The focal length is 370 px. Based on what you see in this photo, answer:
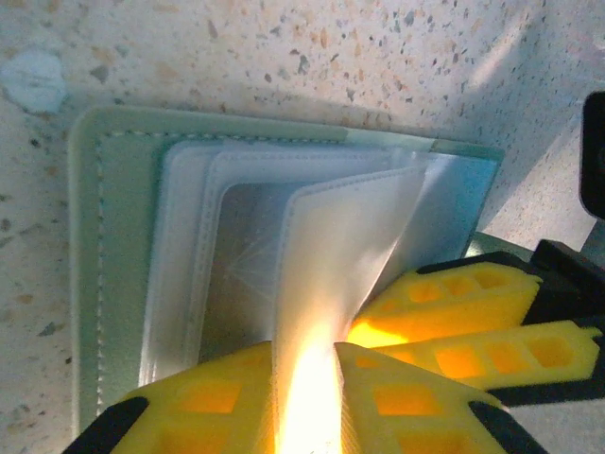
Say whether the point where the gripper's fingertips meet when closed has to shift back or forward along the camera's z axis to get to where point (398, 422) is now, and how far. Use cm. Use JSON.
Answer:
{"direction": "back", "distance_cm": 3.5}

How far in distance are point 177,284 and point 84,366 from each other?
0.076ft

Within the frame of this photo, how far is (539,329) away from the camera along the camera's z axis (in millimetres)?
98

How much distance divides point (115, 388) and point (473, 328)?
0.343 feet

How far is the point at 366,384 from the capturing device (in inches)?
2.71

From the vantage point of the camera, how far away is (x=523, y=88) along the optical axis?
15.7 centimetres

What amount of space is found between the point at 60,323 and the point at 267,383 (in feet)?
0.13

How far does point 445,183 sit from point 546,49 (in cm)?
8.4

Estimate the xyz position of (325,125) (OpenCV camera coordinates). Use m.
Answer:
(0.005, -0.024, 0.086)

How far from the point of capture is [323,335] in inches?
4.36

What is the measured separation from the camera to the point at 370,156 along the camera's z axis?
0.10 meters

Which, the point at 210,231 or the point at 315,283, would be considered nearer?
the point at 210,231

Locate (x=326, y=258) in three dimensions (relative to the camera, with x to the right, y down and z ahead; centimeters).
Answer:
(0.6, 0.9, 9.8)

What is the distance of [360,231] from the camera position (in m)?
0.11

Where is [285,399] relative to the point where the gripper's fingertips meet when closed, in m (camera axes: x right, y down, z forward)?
(-0.006, 0.016, 0.013)

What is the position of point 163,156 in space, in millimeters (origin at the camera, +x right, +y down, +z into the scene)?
(-23, -12, 62)

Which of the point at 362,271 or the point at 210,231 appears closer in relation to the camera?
the point at 210,231

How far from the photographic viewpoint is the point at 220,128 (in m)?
0.07

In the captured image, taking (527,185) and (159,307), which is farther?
(527,185)

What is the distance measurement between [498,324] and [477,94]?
0.266 feet

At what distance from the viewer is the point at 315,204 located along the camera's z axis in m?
0.09

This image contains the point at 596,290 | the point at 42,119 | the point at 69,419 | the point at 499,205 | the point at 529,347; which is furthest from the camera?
the point at 499,205

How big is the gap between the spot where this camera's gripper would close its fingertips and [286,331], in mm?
9

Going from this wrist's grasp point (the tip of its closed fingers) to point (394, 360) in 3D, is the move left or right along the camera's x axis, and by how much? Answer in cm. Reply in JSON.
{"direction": "right", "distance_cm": 1.8}

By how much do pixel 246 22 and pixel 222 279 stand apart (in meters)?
0.05

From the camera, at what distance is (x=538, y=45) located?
149mm

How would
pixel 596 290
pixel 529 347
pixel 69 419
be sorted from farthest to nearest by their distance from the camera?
pixel 596 290, pixel 529 347, pixel 69 419
